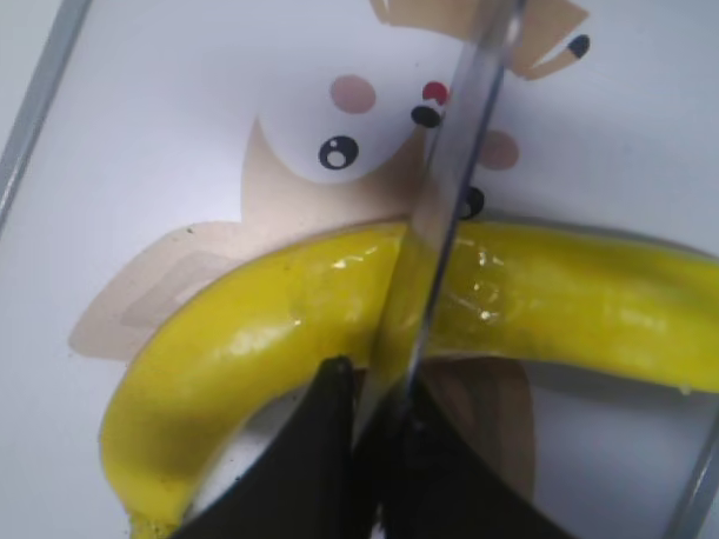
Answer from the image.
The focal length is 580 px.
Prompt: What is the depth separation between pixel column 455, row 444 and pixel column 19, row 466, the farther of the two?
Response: 78 mm

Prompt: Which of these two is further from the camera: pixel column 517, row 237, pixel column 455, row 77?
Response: Pixel column 455, row 77

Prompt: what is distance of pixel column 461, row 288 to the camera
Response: 126 mm

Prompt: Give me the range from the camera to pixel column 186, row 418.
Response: 131 mm

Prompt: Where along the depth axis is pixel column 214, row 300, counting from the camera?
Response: 131 mm

